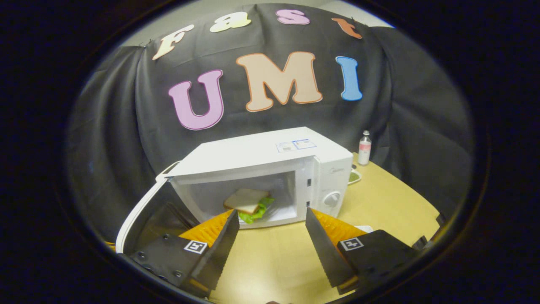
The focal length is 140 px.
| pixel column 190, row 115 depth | 53cm. |
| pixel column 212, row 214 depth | 36cm. |
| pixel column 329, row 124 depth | 64cm. |
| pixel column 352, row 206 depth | 37cm. |
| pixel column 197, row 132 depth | 58cm. |
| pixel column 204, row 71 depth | 44cm. |
